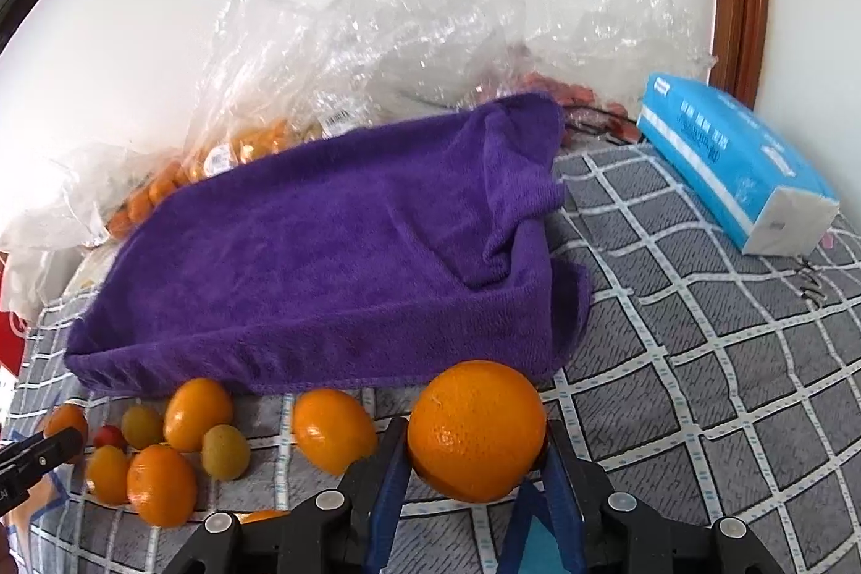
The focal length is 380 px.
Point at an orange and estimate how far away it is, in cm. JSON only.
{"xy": [477, 420], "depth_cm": 9.6}
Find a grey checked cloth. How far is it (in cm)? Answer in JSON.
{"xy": [717, 392], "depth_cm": 13.6}
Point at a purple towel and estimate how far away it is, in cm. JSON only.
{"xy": [384, 256], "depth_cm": 21.0}
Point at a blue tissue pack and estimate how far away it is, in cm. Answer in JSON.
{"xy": [772, 202], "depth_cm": 15.0}
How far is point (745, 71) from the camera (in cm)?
31.3
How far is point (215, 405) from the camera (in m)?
0.145
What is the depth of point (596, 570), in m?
0.060
